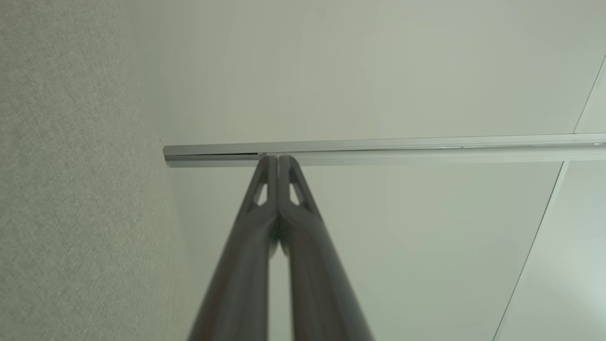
1. Give the depth of the spot at 8,272 relative to the camera. Measure in cm. Round it. Digits only.
16
2. What's the distance from my viewpoint to the spot at 487,145? Measure in cm. Round it. Digits only.
72
3. How far from the camera would you say the spot at 534,295 is? Measure in cm. Round it. Digits only.
91
4. Given the spot at 591,309 and the spot at 9,222, return the one farther from the camera.
spot at 591,309
5. Is it more than 150 cm from the camera to the spot at 223,106? (Y/N)
N
6. camera to the spot at 166,217 distance pls
Measure in cm. Round it. Digits only.
40
